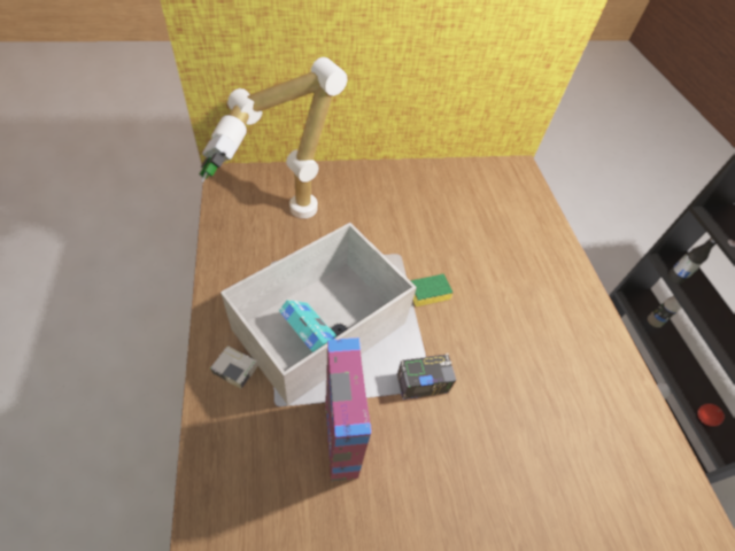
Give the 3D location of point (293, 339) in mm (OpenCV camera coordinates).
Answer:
(-192, 165, 1211)

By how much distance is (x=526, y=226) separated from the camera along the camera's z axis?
5.051 feet

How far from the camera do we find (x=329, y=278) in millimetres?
1338

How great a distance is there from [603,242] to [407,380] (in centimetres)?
196.6

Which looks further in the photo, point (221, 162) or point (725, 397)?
point (725, 397)

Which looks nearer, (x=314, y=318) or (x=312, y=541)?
(x=312, y=541)

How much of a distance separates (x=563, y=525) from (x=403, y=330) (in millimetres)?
567

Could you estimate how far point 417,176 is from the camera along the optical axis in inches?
64.67

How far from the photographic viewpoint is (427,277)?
1.329 metres

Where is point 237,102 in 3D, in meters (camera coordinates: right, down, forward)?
(-0.344, -0.457, 1.236)

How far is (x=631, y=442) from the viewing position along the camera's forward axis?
3.704 ft

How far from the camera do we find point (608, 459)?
109.9 centimetres

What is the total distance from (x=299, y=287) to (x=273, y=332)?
145 millimetres

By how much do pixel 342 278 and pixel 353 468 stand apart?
0.550 meters

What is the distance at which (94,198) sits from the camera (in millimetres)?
2452

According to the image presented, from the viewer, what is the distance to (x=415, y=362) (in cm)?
111.9

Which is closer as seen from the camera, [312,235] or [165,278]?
[312,235]
